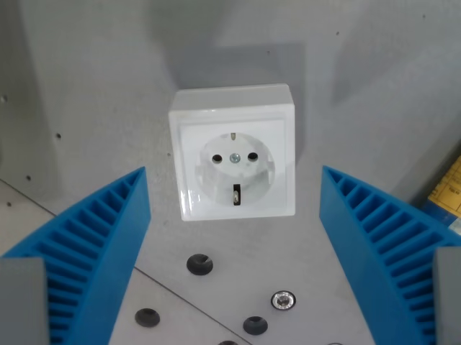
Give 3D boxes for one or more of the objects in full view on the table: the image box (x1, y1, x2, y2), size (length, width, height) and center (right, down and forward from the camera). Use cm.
- white power socket: [169, 84, 295, 221]; [6.0, 5.9, 5.2]; [0.3, -1.4, 23.9] cm

